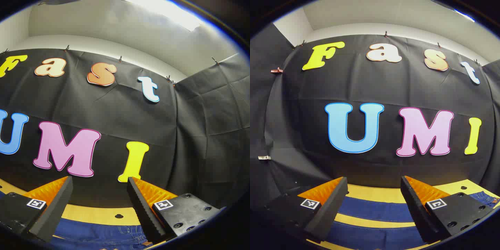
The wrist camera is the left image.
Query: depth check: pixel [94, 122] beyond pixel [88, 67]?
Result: No.
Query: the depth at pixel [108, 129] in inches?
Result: In camera coordinates, pixel [108, 129] has a depth of 23.0 inches.
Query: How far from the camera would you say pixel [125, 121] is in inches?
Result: Pixel [125, 121] appears at a camera distance of 25.3 inches.
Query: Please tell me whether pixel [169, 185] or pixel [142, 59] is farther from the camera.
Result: In this photo, of pixel [169, 185] and pixel [142, 59], the more distant one is pixel [142, 59].
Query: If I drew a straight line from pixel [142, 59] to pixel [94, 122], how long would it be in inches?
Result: The distance of pixel [142, 59] from pixel [94, 122] is about 90.3 inches.
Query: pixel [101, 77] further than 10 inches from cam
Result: Yes.
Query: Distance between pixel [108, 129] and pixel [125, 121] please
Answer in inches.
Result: The direct distance between pixel [108, 129] and pixel [125, 121] works out to 4.7 inches.
